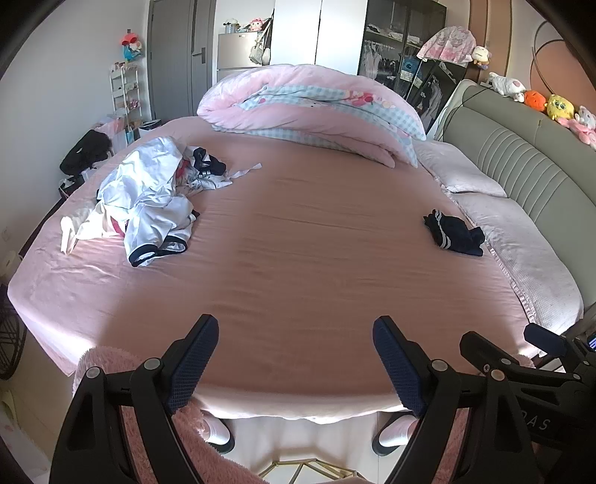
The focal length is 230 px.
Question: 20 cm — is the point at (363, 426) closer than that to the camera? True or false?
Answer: False.

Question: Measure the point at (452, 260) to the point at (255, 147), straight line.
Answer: 75.4 cm.

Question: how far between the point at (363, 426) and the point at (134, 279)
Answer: 75.7 cm.

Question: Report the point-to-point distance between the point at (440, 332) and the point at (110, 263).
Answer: 66.5 cm.

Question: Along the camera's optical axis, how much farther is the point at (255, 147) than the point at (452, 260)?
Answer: 32.9 cm.

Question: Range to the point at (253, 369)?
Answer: 28.3 cm.

